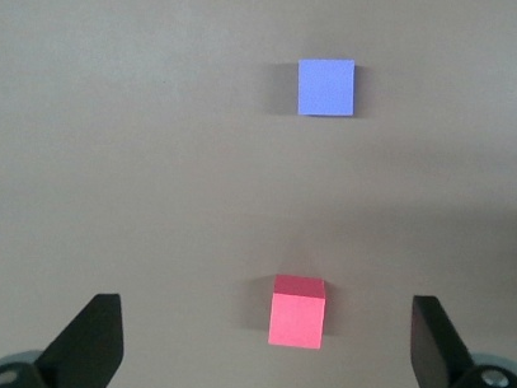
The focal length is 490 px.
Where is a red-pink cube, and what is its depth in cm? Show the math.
Location: (296, 311)
Edges: (294, 346), (301, 276)
Span in pixels = √((301 − 294)² + (346 − 276)²) = 70 px
Real span ≈ 8.1 cm
Distance = focal length × real span ÷ span in pixels = 490 × 8.1 ÷ 70 = 56.7 cm
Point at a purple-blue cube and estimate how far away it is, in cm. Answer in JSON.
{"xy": [325, 88], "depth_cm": 53.9}
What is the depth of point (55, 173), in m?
0.609
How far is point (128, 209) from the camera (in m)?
0.612
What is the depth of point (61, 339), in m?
0.122
